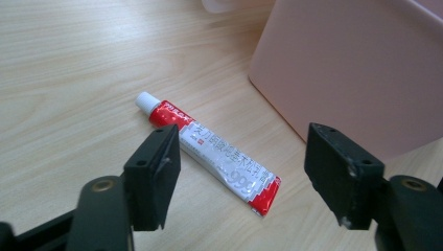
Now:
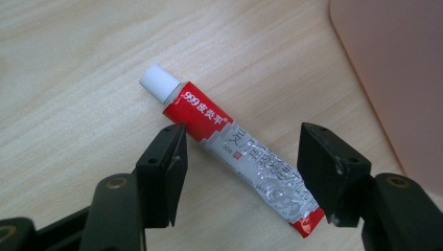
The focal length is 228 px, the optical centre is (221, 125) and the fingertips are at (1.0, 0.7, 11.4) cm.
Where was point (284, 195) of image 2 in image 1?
[240, 175]
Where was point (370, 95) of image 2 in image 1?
[287, 120]
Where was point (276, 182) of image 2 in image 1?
[231, 164]
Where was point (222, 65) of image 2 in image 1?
[188, 102]
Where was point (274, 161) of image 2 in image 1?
[227, 146]
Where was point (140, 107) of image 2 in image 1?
[132, 123]
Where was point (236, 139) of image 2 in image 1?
[199, 131]
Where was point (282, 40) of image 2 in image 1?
[224, 91]
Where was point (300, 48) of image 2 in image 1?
[236, 95]
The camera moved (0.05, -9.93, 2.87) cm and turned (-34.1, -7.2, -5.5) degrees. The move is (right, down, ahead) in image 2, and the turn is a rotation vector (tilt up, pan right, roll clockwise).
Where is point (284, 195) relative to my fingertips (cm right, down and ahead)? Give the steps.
Same point in image 1: (240, 175)
Lens distortion: small
Without the rotation = (240, 175) rotated by (34.1, 7.2, 5.5) degrees = (274, 37)
Shift in y = 37 - 195 = -158 px
Pixels from centre = 37 - 125 = -88 px
Depth = (focal length · move down - pixels from centre · move ahead) / shift = (228 · (-9.93) - (-88) · 2.87) / (-158) = (-2264.04 - (-252.56)) / (-158) = -2011.48 / (-158) = 12.7 cm
Right of the camera = (x - centre x) · depth / focal length = (284 - 221) · 12.7 / 228 = 3.5 cm
Down from the camera = (y - centre y) · depth / focal length = (195 - 125) · 12.7 / 228 = 3.9 cm
From the fingertips = (right, down, depth) - fingertips = (3.5, 3.9, 12.7) - (1.0, 0.7, 11.4) = (2.5, 3.2, 1.3) cm
Is that point where the fingertips would close? no
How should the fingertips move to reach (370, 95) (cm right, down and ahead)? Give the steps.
Same point in image 1: (287, 120)
Lens distortion: small
Without the rotation = (287, 120) rotated by (34.1, 7.2, 5.5) degrees = (347, -31)
Shift in y = -31 - 95 = -126 px
Pixels from centre = -31 - 125 = -156 px
Depth = (focal length · move down - pixels from centre · move ahead) / shift = (228 · (-9.93) - (-156) · 2.87) / (-126) = (-2264.04 - (-447.72)) / (-126) = -1816.32 / (-126) = 14.4 cm
Right of the camera = (x - centre x) · depth / focal length = (370 - 221) · 14.4 / 228 = 9.4 cm
Down from the camera = (y - centre y) · depth / focal length = (95 - 125) · 14.4 / 228 = -1.9 cm
From the fingertips = (right, down, depth) - fingertips = (9.4, -1.9, 14.4) - (1.0, 0.7, 11.4) = (8.4, -2.6, 3.0) cm
Is that point where the fingertips would close? no
